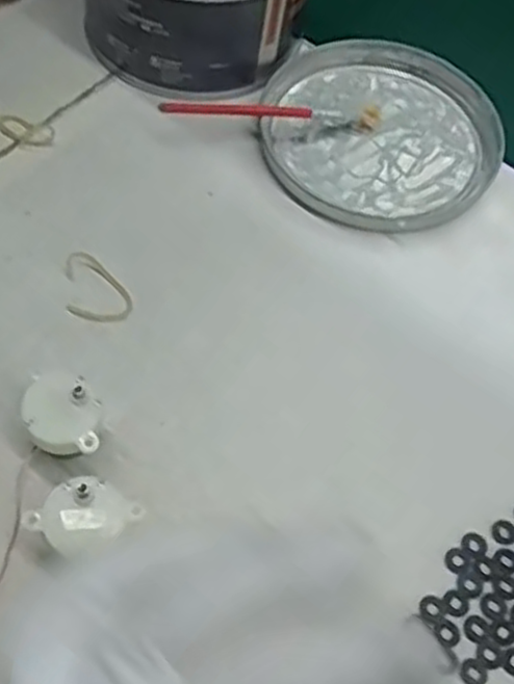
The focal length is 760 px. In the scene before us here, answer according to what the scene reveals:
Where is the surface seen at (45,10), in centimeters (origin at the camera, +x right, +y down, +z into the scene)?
(-12.9, -20.0, 46.3)

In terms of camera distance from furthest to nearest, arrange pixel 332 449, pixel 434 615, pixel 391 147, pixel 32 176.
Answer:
1. pixel 391 147
2. pixel 32 176
3. pixel 332 449
4. pixel 434 615

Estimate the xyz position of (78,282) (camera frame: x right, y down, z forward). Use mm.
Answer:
(-85, -28, 359)

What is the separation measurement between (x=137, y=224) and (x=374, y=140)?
14.5 centimetres

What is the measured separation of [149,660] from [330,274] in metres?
0.246

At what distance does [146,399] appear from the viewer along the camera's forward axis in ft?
1.099

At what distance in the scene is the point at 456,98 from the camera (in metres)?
0.452

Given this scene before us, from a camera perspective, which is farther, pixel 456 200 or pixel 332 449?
pixel 456 200

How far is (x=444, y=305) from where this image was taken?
1.265ft

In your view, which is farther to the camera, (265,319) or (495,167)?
(495,167)

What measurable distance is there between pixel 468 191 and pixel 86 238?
20.4 cm

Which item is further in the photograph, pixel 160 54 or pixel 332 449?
pixel 160 54

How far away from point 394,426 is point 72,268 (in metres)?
0.169

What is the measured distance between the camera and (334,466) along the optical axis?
1.084ft

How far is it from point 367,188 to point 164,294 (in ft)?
0.424

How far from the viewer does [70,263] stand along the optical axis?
362 mm

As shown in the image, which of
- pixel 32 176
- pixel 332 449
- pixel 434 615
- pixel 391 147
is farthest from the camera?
pixel 391 147

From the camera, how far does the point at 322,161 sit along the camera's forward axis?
16.61 inches

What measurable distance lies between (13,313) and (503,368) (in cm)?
23.3

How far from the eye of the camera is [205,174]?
0.405 metres

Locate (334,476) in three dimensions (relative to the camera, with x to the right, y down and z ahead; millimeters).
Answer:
(33, 58, 327)

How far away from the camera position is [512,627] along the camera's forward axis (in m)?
0.301

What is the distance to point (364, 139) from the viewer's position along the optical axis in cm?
43.4
